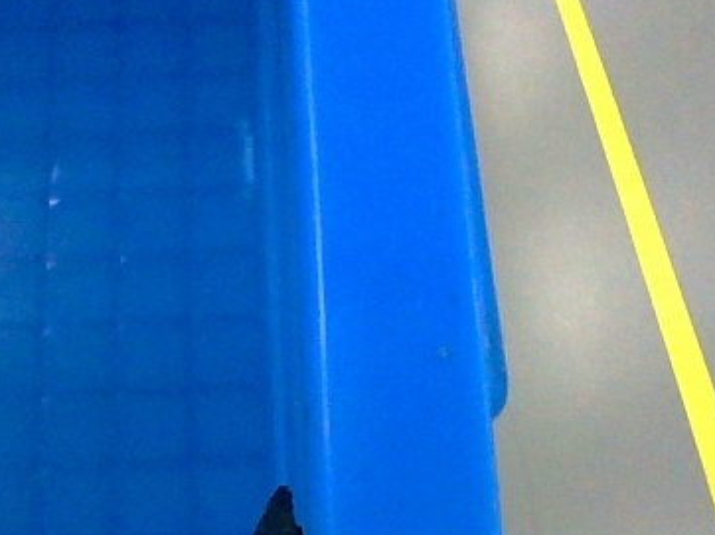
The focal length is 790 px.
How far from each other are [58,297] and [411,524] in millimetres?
190

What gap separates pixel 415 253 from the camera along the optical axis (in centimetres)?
7.4

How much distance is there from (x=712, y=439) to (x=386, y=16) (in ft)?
4.362

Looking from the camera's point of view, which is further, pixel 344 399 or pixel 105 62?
pixel 105 62

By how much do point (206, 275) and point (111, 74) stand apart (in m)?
0.074

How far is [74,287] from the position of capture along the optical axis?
0.232 meters

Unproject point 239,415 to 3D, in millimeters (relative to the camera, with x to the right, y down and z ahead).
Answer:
(-35, 44, 228)

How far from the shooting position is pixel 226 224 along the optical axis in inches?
9.63

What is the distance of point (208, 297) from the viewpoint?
237 millimetres

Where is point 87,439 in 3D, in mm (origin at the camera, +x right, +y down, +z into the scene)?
(-76, 49, 216)

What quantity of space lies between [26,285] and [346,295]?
0.614 ft

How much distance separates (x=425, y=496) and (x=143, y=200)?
0.194 meters

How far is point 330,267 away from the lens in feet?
0.238

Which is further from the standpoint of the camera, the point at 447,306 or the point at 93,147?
the point at 93,147

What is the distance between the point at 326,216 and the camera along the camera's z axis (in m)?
0.074

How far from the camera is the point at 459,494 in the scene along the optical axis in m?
0.068

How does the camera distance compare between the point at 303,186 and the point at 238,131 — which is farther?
the point at 238,131

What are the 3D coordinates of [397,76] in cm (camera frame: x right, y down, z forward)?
(0.4, -1.9, 8.0)

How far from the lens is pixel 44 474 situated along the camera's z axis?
0.210 metres

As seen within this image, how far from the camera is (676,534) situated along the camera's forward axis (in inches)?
46.86
